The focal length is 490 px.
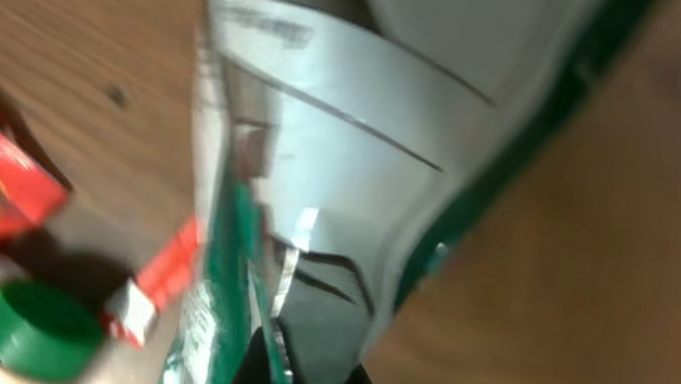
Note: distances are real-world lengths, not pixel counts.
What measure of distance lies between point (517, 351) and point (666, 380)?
4.15 inches

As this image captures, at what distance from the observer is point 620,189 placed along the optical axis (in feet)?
1.158

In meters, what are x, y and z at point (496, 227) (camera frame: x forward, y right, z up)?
(0.338, 0.103, -0.024)

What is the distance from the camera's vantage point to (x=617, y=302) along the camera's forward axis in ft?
1.144

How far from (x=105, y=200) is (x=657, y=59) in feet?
1.284

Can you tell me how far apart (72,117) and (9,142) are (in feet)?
0.132

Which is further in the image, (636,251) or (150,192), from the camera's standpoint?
(636,251)

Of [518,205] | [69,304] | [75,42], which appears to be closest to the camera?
[69,304]

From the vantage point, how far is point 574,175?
13.71 inches

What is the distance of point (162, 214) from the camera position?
30.4 cm

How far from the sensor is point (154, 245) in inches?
11.90

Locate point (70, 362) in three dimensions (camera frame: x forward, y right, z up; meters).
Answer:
(0.246, -0.145, -0.092)

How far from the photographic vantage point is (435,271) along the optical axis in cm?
33.1

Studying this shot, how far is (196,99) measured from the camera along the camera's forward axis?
31.1 cm

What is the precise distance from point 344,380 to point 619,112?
35.2 cm

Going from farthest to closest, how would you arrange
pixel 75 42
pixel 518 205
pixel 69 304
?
pixel 518 205, pixel 75 42, pixel 69 304

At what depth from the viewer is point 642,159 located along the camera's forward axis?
0.357 m

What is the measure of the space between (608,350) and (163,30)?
368mm

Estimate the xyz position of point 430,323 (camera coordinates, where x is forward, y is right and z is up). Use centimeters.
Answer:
(32.8, 5.8, -8.7)

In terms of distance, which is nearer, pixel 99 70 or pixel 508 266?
pixel 99 70

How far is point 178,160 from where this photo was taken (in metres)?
0.307

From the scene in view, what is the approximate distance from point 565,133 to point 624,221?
73 mm
